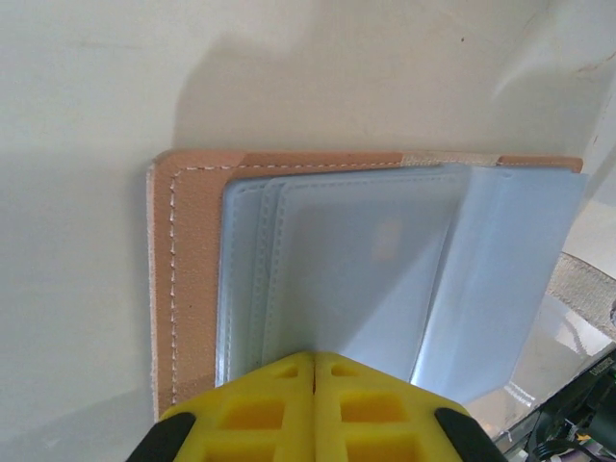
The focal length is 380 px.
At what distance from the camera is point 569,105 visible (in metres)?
0.136

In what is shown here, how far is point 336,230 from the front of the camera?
81mm

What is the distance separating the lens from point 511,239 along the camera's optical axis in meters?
0.127

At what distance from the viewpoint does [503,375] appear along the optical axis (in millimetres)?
170

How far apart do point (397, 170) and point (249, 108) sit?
38mm

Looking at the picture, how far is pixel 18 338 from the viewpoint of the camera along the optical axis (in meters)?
0.062

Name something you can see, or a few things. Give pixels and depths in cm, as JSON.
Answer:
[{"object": "open wallet", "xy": [192, 289], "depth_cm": 7.1}]

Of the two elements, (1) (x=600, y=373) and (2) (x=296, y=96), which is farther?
(1) (x=600, y=373)

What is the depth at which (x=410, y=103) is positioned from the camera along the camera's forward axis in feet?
0.301

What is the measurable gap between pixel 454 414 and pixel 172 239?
2.21 inches

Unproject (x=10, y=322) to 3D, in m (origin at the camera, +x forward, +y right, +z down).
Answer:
(0.061, -0.048, 0.015)

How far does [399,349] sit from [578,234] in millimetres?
139

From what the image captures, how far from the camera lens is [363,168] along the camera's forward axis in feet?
0.281

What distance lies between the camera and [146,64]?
0.058 metres

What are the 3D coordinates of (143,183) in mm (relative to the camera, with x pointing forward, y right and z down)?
(64, -28, -8)

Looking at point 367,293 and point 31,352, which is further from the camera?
point 367,293

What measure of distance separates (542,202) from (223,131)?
0.116 metres
